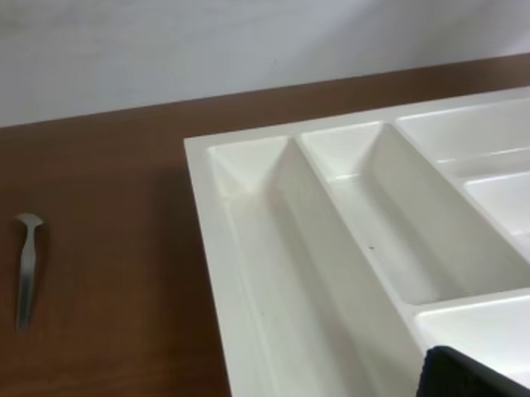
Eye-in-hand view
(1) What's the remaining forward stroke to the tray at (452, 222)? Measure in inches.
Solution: 8.9 in in the pointing direction.
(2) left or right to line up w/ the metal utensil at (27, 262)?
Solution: The metal utensil at (27, 262)? left.
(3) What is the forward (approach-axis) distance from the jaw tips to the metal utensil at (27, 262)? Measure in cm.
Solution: Something like 24.9 cm.
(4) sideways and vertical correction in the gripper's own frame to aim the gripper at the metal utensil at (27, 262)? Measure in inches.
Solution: You'd move 5.1 in left and 5.4 in down.
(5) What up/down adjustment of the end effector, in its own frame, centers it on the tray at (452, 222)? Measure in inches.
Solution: Go 3.4 in down.
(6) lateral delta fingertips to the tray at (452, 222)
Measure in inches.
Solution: Estimate: 7.1 in right.
